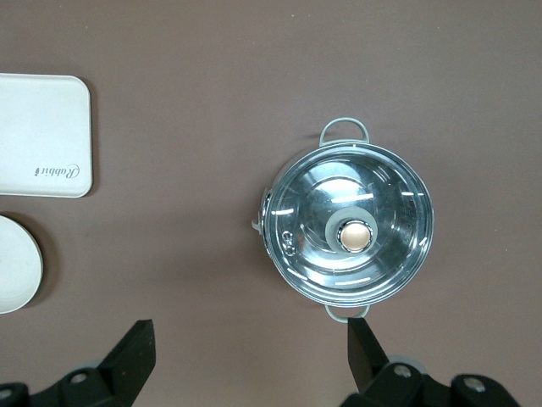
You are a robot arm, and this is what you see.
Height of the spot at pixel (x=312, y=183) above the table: 30 millimeters
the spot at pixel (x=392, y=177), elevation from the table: 93 millimeters
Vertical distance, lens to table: 597 millimeters
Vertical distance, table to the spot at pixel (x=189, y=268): 0 millimeters
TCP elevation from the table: 443 millimeters
